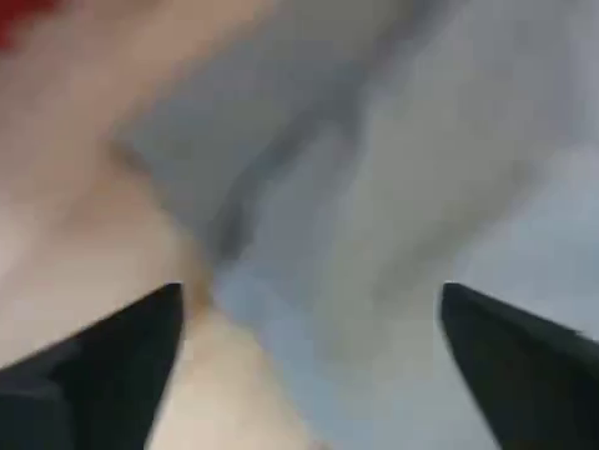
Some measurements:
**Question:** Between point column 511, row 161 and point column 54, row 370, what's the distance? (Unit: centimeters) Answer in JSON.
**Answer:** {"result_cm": 26.6}

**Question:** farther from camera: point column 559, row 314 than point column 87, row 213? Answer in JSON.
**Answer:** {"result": true}

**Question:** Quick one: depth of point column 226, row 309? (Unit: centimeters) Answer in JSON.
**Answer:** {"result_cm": 21.6}

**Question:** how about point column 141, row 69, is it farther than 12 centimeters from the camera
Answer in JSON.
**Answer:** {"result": true}

